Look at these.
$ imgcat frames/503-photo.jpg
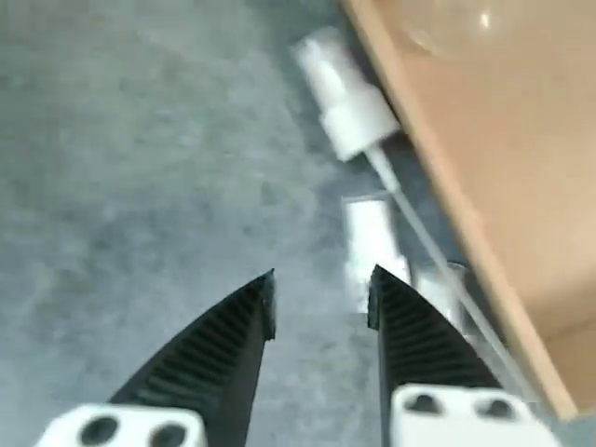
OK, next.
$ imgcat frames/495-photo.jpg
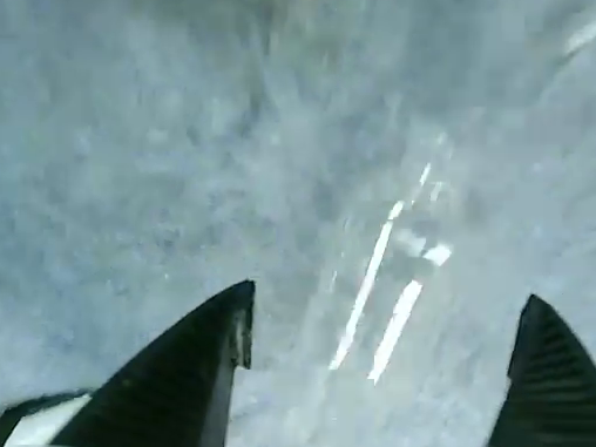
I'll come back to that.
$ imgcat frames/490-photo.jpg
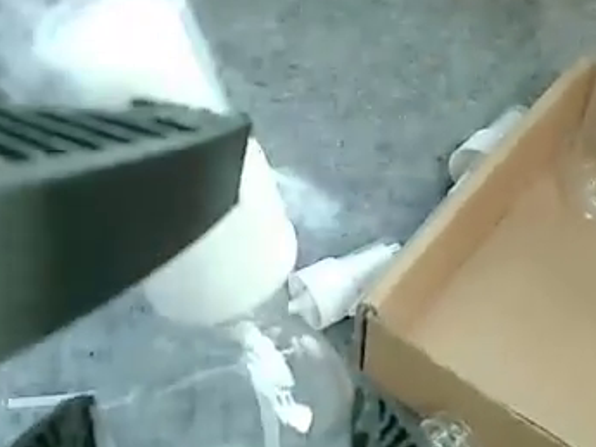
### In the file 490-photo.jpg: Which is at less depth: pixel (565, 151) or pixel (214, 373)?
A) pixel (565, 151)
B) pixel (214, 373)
B) pixel (214, 373)

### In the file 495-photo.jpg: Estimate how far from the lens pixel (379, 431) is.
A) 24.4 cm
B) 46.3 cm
A) 24.4 cm

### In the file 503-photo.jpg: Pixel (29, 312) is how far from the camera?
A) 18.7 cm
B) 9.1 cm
A) 18.7 cm

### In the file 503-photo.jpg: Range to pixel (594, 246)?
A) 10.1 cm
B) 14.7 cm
B) 14.7 cm

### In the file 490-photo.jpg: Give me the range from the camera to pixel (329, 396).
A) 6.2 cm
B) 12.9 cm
B) 12.9 cm

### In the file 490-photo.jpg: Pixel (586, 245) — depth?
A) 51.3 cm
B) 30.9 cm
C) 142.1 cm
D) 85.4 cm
B) 30.9 cm

